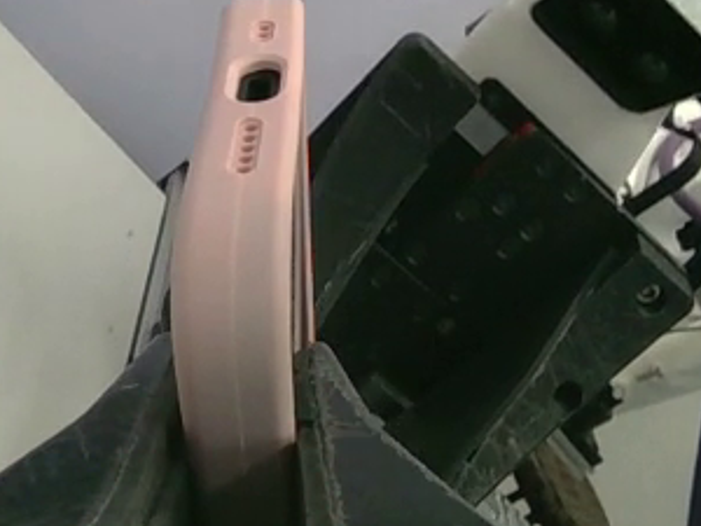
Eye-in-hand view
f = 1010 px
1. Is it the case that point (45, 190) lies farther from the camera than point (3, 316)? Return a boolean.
true
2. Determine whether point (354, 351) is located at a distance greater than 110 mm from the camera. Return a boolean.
true
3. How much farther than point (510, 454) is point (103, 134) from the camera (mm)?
500
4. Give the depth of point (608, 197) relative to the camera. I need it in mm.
263
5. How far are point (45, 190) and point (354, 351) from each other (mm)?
407
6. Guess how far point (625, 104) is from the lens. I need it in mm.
265
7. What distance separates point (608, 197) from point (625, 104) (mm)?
25
